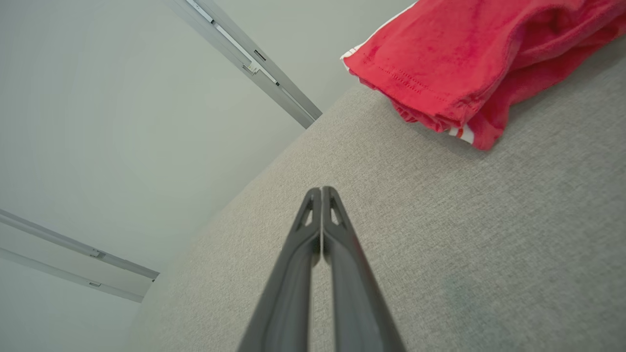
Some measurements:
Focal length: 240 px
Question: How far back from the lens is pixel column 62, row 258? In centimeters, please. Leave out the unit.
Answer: 90.0

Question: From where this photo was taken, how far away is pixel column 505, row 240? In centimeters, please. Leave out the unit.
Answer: 13.7

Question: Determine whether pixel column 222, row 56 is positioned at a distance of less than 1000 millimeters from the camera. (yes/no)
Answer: Yes.

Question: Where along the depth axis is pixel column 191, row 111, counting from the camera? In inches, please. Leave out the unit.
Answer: 27.5

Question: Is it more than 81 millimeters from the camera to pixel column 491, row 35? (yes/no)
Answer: Yes.

